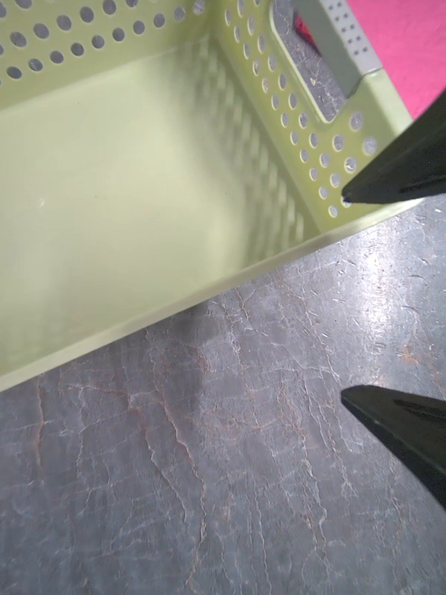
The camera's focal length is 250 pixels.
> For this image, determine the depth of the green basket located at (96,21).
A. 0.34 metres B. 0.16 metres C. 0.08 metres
B.
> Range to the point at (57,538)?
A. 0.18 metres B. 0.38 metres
A.
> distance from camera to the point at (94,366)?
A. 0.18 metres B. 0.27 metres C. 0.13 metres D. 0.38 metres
A.
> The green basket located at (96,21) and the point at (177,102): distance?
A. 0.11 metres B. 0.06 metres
B.
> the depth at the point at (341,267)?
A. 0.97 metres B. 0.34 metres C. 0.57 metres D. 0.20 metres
D.
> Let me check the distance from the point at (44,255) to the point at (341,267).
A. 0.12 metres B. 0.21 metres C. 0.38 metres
B.
